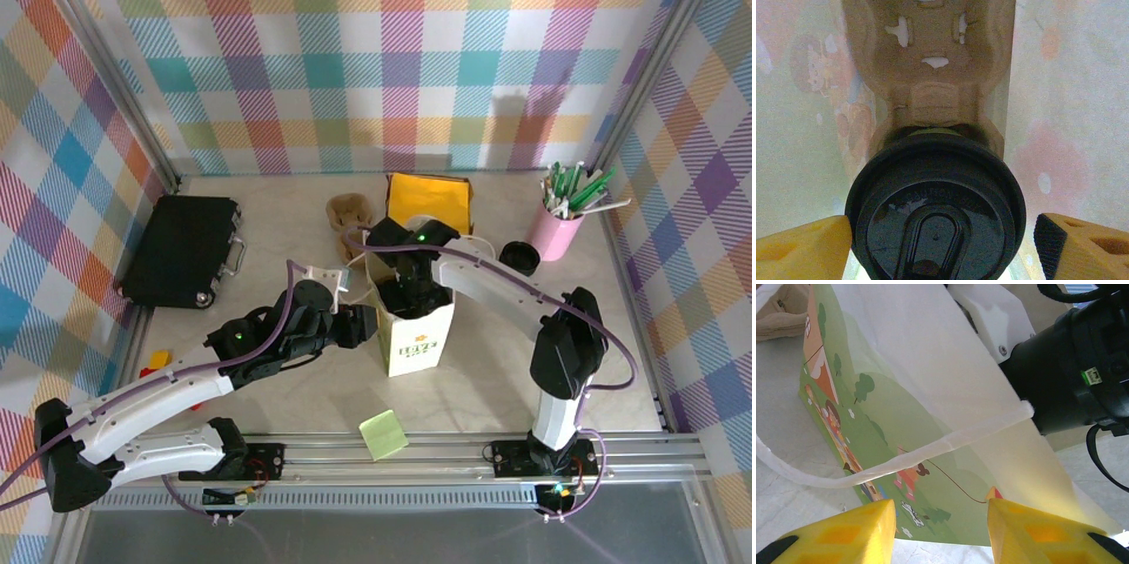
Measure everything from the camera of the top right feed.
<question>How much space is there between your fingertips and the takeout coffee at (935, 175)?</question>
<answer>2.4 centimetres.</answer>
